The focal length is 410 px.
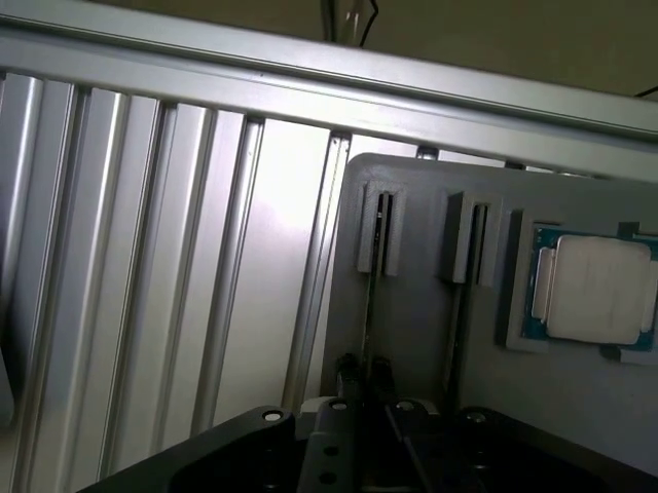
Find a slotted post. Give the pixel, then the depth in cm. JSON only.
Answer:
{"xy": [377, 234], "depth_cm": 15.7}

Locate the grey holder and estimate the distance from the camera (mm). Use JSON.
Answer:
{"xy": [412, 339], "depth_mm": 174}

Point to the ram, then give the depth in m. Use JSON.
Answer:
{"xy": [370, 308], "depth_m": 0.170}

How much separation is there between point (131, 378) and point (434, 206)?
0.159m

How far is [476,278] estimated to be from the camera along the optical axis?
0.153 meters

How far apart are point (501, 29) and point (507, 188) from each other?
41.83 inches

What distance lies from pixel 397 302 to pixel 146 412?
0.419ft

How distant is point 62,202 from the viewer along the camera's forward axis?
0.185 m

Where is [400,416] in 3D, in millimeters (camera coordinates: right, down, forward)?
(18, 42, 102)

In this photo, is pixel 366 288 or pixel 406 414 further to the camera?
pixel 366 288

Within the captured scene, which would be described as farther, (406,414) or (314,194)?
(314,194)

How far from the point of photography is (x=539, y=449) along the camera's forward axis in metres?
0.085

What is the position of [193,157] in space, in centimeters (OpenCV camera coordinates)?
(-6.1, -4.3, 18.3)

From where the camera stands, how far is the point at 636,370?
173mm

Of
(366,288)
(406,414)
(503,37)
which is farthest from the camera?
(503,37)

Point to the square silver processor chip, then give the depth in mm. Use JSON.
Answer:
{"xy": [600, 291], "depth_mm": 158}

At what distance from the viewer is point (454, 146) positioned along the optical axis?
18.0 centimetres

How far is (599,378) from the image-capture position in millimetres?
173

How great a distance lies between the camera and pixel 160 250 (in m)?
0.185

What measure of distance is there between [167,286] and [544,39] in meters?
1.171

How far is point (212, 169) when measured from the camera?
184 millimetres
